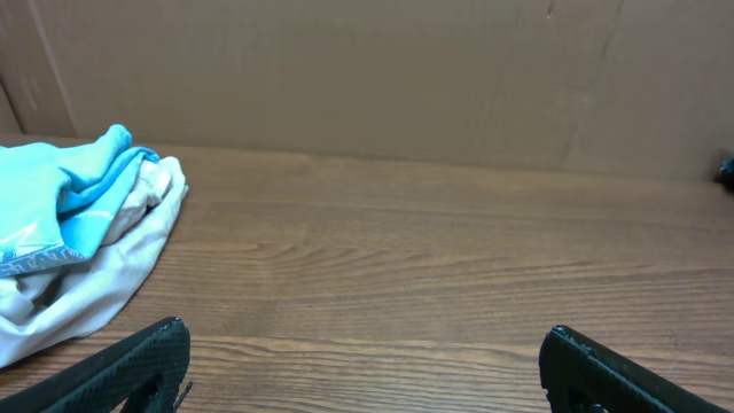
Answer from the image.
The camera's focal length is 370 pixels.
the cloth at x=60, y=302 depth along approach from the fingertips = 12.9 centimetres
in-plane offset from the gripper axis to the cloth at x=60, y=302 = 21.2 centimetres to the left; 9.9 centimetres down
